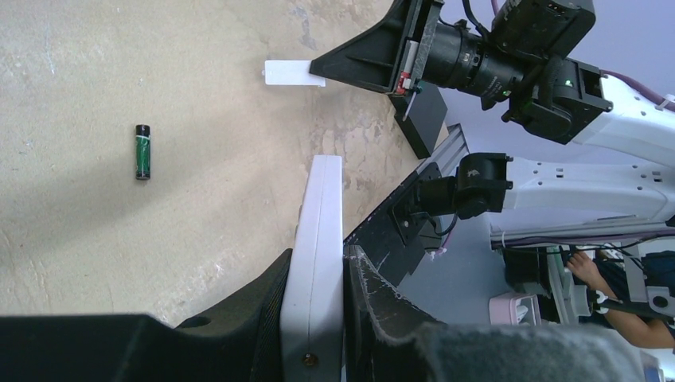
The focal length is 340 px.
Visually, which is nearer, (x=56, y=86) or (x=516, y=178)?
(x=56, y=86)

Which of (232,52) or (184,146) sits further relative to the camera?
(232,52)

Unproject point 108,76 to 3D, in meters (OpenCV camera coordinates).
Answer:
(-0.180, -0.091, 0.260)

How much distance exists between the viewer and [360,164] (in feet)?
1.617

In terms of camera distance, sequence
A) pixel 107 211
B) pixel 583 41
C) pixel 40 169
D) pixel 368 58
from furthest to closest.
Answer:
pixel 583 41 > pixel 368 58 > pixel 107 211 > pixel 40 169

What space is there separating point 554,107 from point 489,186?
0.532 feet

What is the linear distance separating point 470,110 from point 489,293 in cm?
42.6

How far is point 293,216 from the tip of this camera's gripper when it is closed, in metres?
0.239

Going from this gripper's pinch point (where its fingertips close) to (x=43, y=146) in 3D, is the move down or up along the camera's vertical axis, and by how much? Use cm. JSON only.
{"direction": "up", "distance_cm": 5.6}

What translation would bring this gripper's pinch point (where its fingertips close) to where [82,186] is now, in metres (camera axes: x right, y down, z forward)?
(-0.175, -0.029, 0.089)

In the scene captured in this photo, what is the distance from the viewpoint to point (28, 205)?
0.703 ft

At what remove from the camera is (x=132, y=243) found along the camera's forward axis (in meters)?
0.256

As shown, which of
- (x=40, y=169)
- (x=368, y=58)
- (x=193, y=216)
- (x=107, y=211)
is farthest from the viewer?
(x=368, y=58)

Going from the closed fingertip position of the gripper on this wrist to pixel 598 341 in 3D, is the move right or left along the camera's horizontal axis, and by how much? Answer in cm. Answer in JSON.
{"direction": "right", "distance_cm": 3.2}

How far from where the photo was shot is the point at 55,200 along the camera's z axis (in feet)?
0.737

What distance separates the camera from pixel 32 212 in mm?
215

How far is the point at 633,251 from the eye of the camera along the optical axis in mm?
725

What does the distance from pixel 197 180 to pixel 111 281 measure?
10.3cm

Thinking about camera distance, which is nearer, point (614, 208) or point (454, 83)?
point (454, 83)

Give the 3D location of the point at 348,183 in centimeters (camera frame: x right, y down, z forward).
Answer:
(0.7, -1.4, 46.5)

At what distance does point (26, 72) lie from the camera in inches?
8.81

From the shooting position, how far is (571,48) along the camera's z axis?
11.94 inches

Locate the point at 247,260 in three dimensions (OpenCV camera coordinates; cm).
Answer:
(-9.2, 6.4, 33.0)

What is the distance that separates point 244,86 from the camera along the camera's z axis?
0.357m

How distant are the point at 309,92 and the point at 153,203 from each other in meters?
0.236

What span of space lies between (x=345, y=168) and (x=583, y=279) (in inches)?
50.85

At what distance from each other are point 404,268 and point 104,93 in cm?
43.1
